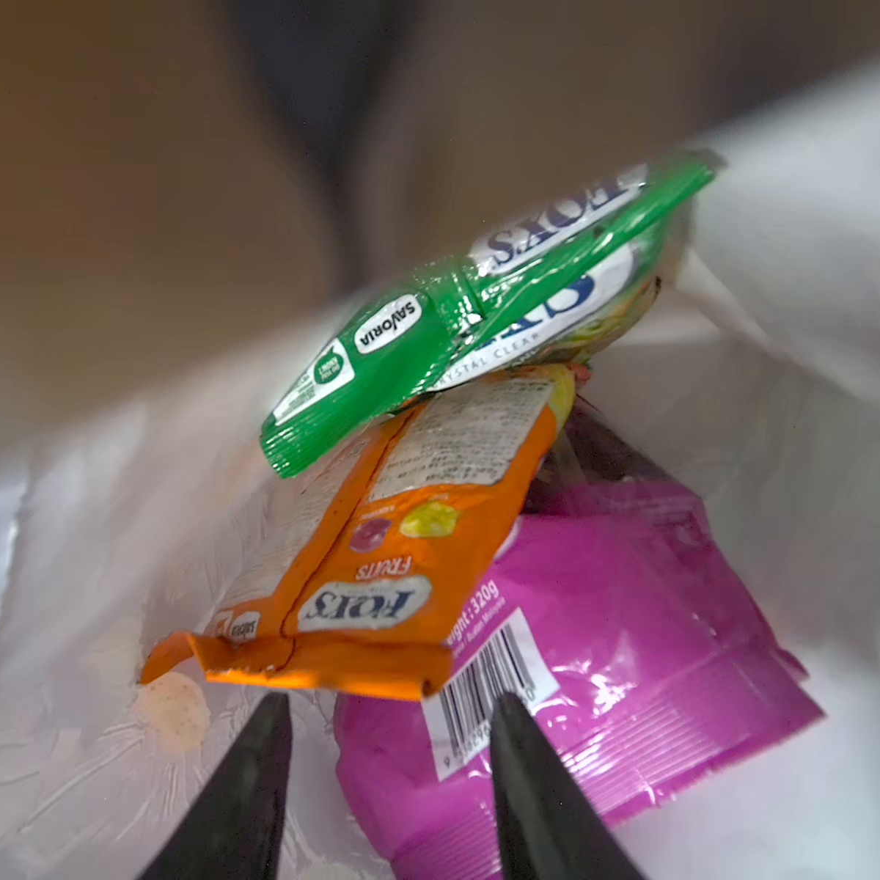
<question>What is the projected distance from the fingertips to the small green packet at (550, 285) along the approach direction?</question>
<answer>Still 0.089 metres.</answer>
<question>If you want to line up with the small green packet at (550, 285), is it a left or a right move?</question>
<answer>Should be right.</answer>
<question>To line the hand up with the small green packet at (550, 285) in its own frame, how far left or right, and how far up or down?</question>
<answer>You'd move 0.047 metres right and 0.059 metres up.</answer>
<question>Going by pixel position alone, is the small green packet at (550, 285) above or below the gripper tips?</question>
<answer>The small green packet at (550, 285) appears above the gripper tips in the image.</answer>
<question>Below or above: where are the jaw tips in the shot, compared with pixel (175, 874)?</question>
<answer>The jaw tips appear above pixel (175, 874) in the shot.</answer>
